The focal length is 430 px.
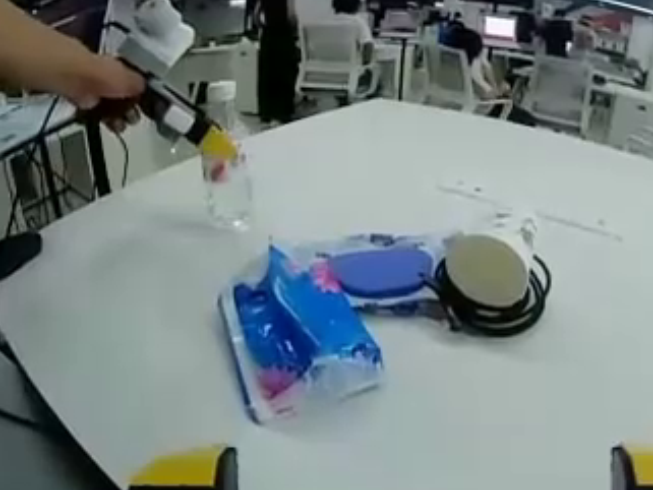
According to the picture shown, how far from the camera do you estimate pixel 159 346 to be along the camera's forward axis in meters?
0.345

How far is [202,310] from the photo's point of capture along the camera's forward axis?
1.274ft

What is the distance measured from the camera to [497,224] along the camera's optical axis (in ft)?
1.088

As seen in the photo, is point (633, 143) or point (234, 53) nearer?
point (633, 143)

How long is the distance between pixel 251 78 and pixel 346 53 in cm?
175.0

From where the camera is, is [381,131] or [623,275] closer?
[623,275]

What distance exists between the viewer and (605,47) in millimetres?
4368

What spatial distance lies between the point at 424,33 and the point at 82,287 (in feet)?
11.578

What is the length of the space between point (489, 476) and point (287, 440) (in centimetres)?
13.1

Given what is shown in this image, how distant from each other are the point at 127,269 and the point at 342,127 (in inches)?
25.52

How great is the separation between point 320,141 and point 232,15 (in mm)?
5602

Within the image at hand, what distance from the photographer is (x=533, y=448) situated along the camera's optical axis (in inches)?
9.21

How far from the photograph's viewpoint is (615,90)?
2366mm

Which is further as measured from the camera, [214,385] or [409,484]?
[214,385]

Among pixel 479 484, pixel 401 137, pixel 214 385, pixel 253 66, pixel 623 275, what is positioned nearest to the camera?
pixel 479 484

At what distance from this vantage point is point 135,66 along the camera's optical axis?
0.386 metres

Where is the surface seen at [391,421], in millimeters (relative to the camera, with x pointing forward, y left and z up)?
(269, -40, -119)

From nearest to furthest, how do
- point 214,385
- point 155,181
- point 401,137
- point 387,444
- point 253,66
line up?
point 387,444
point 214,385
point 155,181
point 401,137
point 253,66

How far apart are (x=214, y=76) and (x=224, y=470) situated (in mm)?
5422

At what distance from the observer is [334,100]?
3.068 metres

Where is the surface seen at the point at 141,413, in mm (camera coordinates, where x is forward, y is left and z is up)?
(280, 143, -119)

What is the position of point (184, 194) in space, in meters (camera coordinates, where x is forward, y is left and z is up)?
(0.639, 0.223, 0.079)

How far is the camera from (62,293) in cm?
41.7
